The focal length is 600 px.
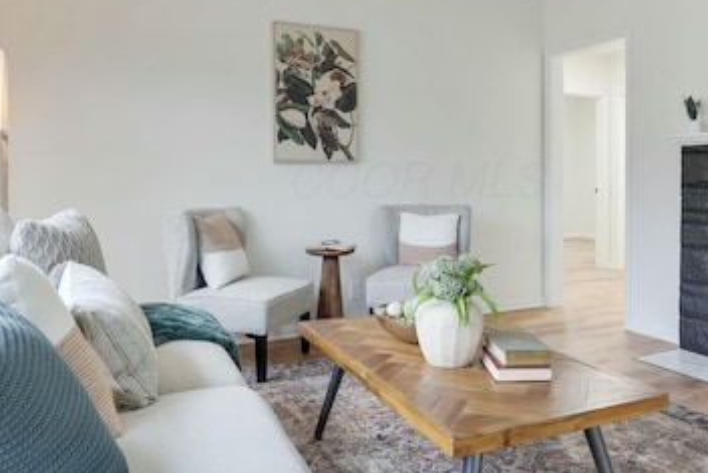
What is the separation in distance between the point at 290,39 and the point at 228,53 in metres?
0.41

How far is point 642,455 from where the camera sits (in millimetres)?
2217

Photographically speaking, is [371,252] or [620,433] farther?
[371,252]

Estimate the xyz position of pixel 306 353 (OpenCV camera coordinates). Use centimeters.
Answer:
(-26, 67, 370)

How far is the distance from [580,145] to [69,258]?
795 centimetres

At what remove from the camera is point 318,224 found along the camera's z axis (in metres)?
4.13

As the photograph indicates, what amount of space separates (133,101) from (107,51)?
1.02ft

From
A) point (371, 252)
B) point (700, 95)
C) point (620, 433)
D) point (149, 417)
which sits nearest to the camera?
point (149, 417)

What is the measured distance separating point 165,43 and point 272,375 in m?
2.04

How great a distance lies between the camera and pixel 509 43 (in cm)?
456

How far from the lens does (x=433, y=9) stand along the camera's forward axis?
4.30 m

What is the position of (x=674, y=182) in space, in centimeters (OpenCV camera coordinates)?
(205, -35, 364)

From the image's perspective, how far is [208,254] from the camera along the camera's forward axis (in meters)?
3.46

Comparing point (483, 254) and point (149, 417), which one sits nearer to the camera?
point (149, 417)

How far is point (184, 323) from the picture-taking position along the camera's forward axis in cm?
239

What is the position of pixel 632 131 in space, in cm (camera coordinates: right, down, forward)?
(191, -72, 391)

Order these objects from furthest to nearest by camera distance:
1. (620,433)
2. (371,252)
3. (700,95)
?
(371,252) > (700,95) > (620,433)

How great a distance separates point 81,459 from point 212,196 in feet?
9.66

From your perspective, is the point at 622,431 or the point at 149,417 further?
the point at 622,431

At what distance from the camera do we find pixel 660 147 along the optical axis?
372 cm

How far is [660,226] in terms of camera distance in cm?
377

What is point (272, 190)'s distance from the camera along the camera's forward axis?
13.1 ft

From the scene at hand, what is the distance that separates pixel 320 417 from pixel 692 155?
265cm
